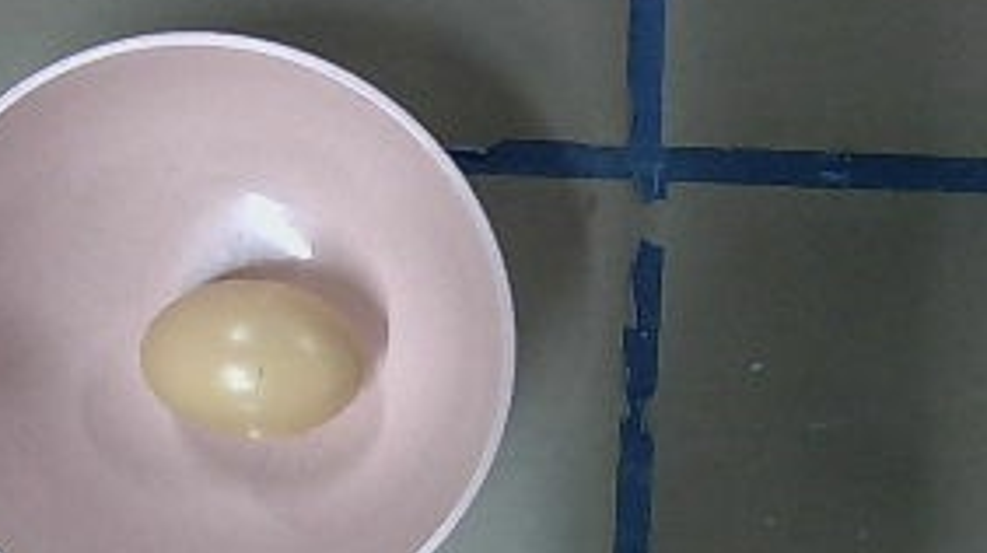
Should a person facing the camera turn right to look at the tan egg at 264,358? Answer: yes
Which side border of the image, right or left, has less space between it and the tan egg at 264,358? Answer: left
